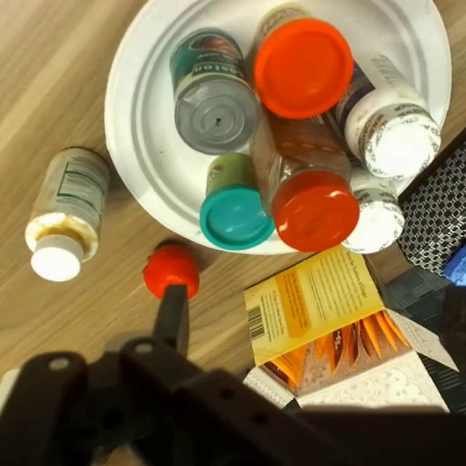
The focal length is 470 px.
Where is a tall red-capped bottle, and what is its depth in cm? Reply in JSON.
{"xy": [316, 213], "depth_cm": 24.0}
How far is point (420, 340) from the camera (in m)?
0.35
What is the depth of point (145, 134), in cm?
31.2
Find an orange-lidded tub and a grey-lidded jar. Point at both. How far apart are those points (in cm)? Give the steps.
Orange-lidded tub: at (305, 68), depth ≈ 24.4 cm
Grey-lidded jar: at (215, 119), depth ≈ 24.6 cm
Gap in the image plane ≈ 5.3 cm
Depth gap = 24.6 - 24.4 = 0.2 cm
Distance = sqrt(gap in the image plane^2 + depth gap^2) = sqrt(5.3^2 + 0.2^2) = 5.3 cm
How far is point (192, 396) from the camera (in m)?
0.09
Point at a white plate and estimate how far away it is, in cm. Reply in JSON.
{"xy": [155, 171], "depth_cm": 32.8}
